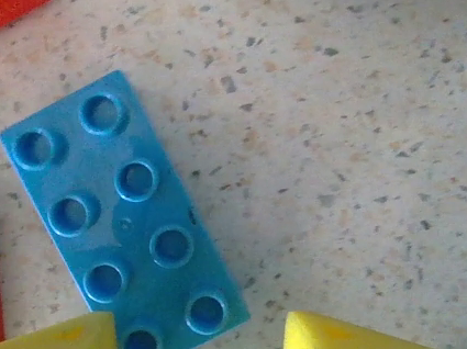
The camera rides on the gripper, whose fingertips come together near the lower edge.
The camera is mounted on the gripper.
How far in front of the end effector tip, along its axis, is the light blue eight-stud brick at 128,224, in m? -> 0.014 meters
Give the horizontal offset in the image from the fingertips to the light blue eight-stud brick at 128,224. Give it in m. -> left 0.016 meters
